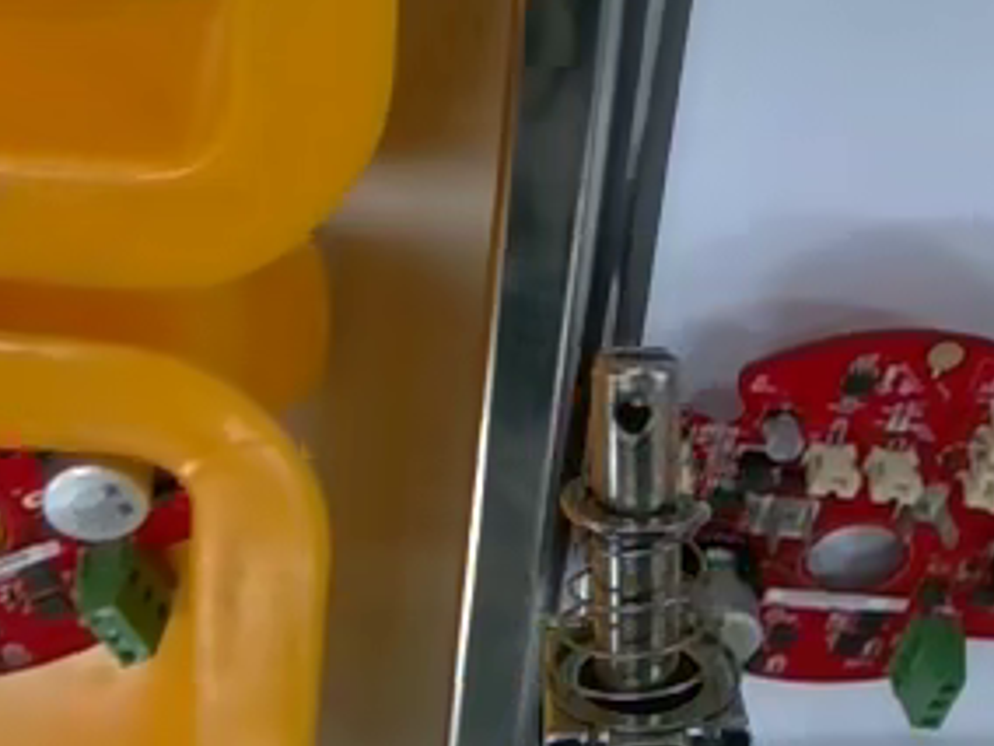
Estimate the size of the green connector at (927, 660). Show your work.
True span ~ 2.1 cm
Opposite edges: (927, 614), (927, 726)
Apparent span = 726 - 614 = 112 px
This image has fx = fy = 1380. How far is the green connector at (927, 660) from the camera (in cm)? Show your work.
Distance from the camera = focal length * true span / apparent span = 1380 * 2.1 / 112 = 25.9 cm
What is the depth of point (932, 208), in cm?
23.3
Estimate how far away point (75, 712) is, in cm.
25.8
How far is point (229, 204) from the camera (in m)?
0.148
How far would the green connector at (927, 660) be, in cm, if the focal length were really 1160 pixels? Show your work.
Distance from the camera = focal length * true span / apparent span = 1160 * 2.1 / 112 = 21.8 cm
